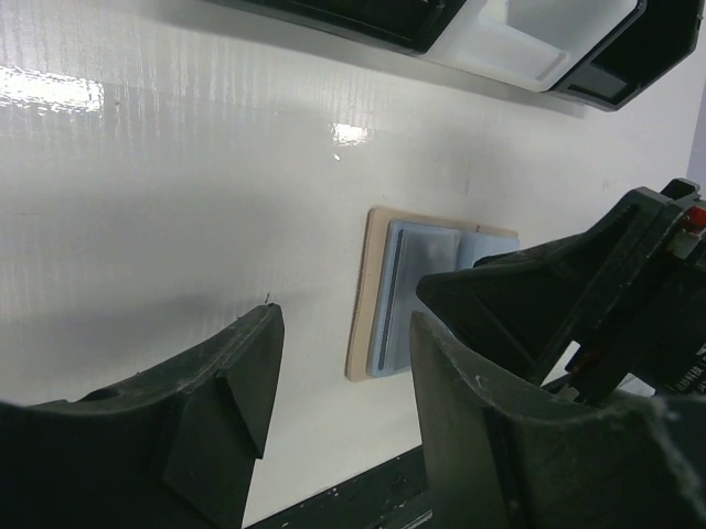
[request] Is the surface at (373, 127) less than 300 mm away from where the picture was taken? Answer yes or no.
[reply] Yes.
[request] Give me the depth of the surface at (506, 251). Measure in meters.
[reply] 0.338 m.
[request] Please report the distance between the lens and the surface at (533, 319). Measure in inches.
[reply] 7.4 in.
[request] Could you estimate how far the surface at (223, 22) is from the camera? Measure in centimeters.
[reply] 17.7 cm.
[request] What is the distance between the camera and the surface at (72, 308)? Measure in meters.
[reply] 0.161 m.
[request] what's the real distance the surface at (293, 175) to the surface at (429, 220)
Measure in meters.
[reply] 0.104 m.
